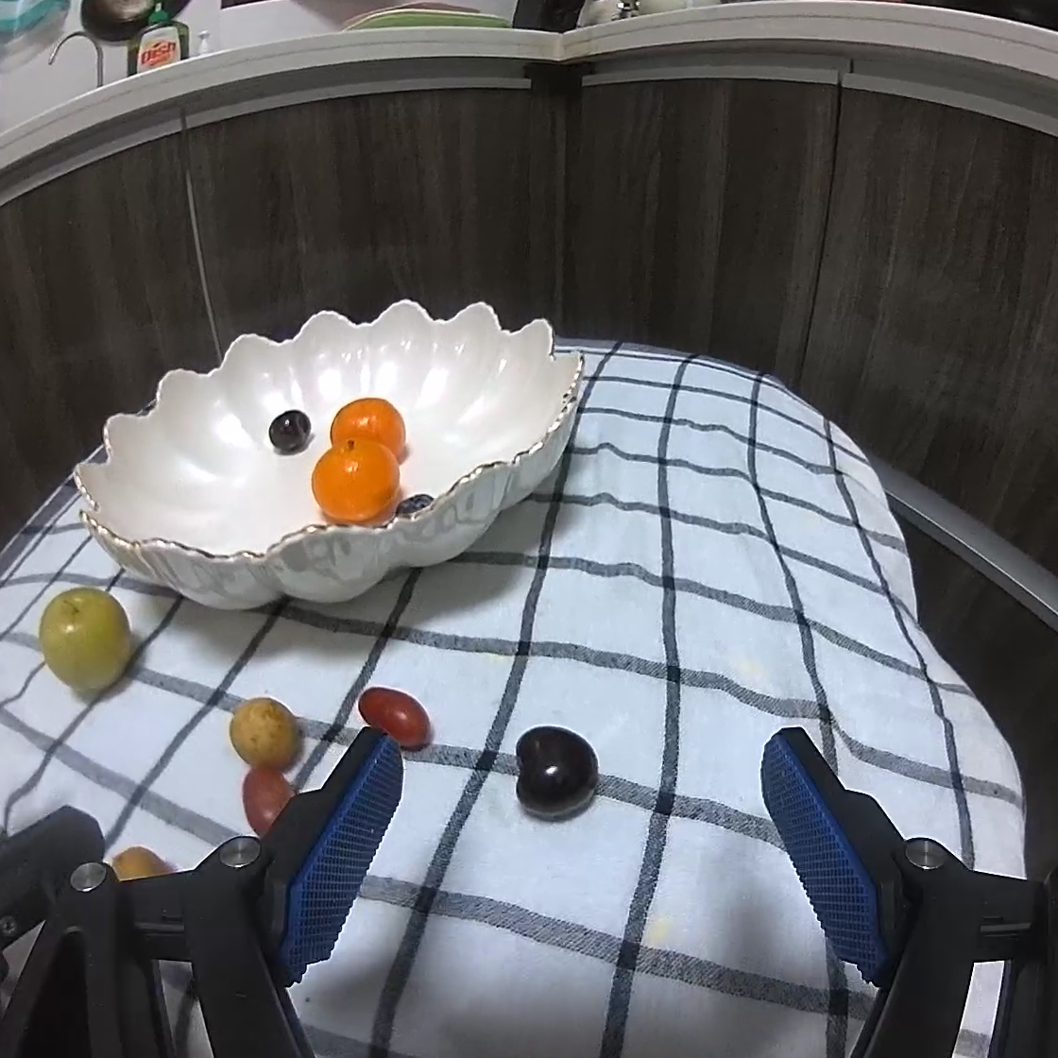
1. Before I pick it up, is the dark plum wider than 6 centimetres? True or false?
False.
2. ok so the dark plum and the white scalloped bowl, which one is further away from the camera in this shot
The white scalloped bowl.
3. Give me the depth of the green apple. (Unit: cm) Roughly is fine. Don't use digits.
Eighteen centimetres.
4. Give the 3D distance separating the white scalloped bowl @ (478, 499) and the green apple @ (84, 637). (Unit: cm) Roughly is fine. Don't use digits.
Eighteen centimetres.
